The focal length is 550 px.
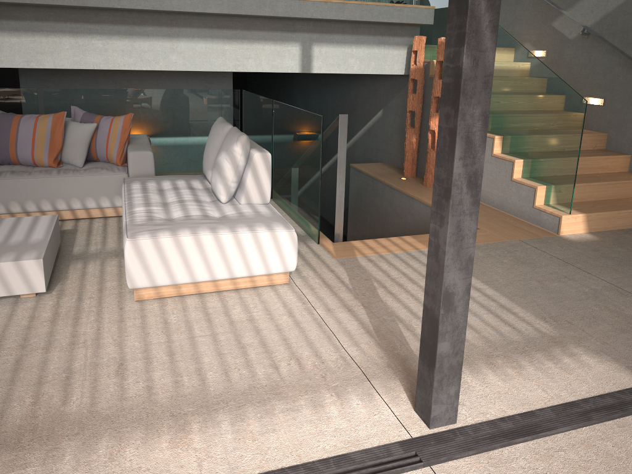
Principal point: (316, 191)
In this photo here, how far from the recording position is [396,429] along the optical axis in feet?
6.98

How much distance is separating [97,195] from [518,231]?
3546 mm

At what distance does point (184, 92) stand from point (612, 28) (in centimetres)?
463

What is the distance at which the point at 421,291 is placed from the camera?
3.38 metres

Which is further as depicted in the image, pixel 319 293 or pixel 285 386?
pixel 319 293

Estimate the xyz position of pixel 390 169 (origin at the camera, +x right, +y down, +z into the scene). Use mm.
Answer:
(964, -280, 7011)

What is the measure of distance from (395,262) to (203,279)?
139cm

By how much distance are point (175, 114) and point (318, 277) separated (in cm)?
347

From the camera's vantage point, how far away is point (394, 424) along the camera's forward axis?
215cm

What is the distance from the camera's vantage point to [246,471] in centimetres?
189

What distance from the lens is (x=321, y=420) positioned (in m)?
2.17

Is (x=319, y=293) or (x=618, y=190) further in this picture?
(x=618, y=190)

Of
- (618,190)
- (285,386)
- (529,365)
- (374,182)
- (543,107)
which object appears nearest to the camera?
(285,386)

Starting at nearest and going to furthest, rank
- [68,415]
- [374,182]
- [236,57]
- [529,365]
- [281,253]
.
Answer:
[68,415] → [529,365] → [281,253] → [236,57] → [374,182]

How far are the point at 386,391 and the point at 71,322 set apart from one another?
169cm

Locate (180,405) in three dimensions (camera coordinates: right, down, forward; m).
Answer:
(-0.55, 0.88, 2.23)

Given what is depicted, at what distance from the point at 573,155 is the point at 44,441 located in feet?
13.6

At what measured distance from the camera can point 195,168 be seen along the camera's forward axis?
649cm

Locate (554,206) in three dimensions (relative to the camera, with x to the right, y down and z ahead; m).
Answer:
(2.06, 0.13, 4.71)

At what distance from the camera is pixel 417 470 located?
1947mm

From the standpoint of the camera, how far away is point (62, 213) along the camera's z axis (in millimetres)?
4515

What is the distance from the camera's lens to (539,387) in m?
2.43

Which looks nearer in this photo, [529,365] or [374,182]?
[529,365]
